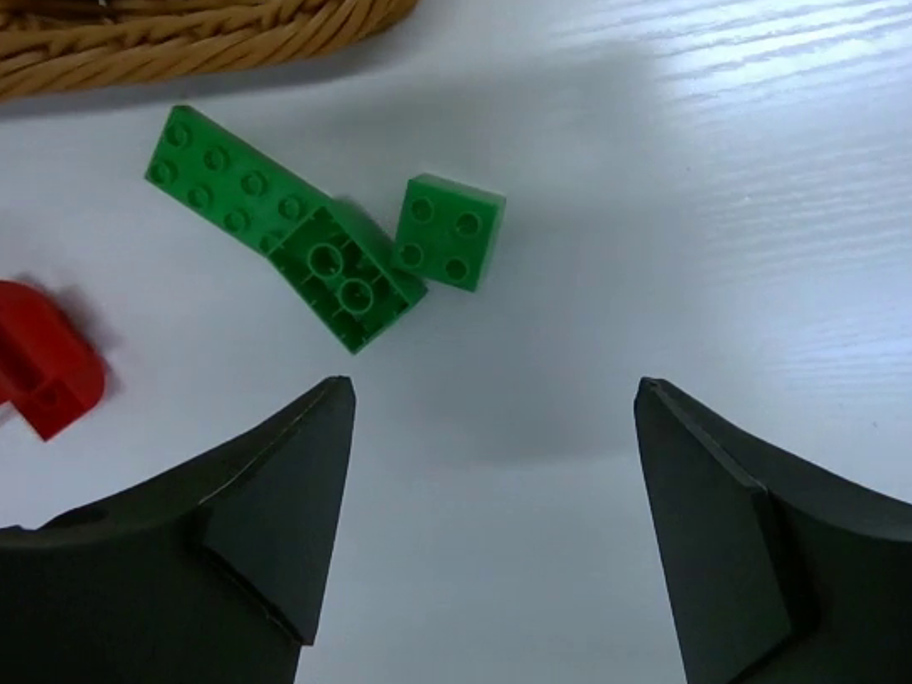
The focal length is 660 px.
From the camera's view, the space between the green lego at x=450, y=220 and the red lego at x=20, y=354 lies on which side of the red lego at x=20, y=354, left or right?
[1] right [2] left

[1] right

If the robot clears objects from left to right in the image, which does it pick first, the green brick at x=334, y=257 or the red lego at x=20, y=354?
[1] the red lego [2] the green brick

[1] the red lego

If the photo is trimmed a little at a time from the top, which of the green lego at x=450, y=220 or the red lego at x=20, y=354 gets cut off first?
[1] the green lego [2] the red lego

[1] the green lego

Using screen coordinates where y increases downward, is the dy needed to move a cursor from the green lego at x=450, y=220 to the red lego at x=20, y=354 negative or positive?
[1] negative [2] positive

[2] positive

